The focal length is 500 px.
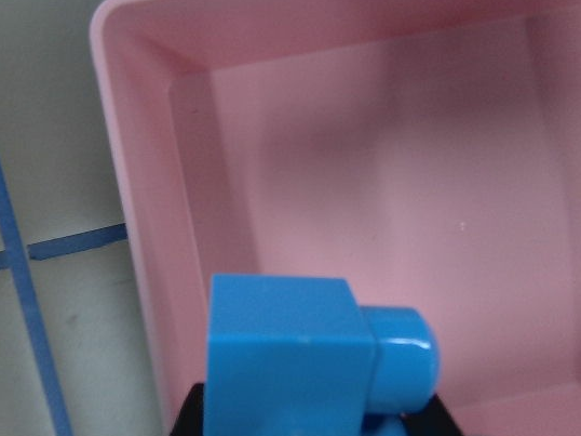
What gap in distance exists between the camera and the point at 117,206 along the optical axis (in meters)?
0.27

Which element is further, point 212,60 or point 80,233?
point 80,233

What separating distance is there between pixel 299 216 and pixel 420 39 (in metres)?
0.12

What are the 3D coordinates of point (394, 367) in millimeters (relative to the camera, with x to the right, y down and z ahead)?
(24, 34, 116)

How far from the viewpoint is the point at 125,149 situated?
0.572 feet

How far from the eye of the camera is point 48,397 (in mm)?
280

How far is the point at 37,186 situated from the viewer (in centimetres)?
26.8

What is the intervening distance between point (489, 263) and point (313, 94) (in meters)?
0.14

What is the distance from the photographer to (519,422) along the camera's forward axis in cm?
29.5

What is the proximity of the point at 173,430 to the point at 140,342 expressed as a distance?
0.17 metres

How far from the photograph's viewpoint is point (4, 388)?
27.7 centimetres

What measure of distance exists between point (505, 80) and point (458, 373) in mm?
170

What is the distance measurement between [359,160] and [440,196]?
0.166ft

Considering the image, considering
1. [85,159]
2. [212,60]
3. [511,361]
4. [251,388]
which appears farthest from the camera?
[511,361]

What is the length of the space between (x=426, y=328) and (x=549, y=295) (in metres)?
0.21

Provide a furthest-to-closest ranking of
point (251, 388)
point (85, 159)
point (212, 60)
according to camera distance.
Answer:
1. point (85, 159)
2. point (212, 60)
3. point (251, 388)

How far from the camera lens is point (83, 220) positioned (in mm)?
272

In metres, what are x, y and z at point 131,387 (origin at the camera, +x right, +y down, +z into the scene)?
(-0.091, 0.097, 0.283)

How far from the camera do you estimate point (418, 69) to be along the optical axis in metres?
0.28

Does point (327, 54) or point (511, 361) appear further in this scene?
point (511, 361)

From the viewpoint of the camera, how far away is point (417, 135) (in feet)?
0.92

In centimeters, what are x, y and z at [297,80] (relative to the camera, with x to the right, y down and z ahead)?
(0.4, -7.5, 27.2)

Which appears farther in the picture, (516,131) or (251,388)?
(516,131)
